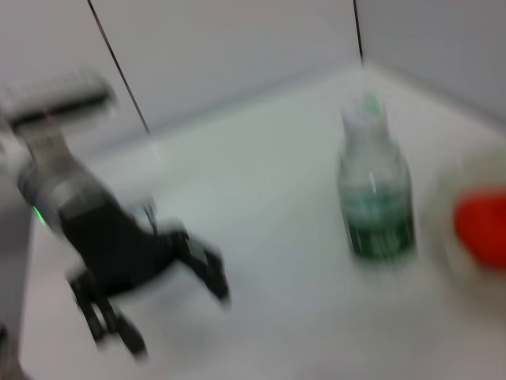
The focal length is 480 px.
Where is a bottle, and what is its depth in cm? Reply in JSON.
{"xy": [373, 178], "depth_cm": 36.8}
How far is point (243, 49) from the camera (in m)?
0.795
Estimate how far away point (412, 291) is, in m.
0.421
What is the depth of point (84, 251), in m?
0.328
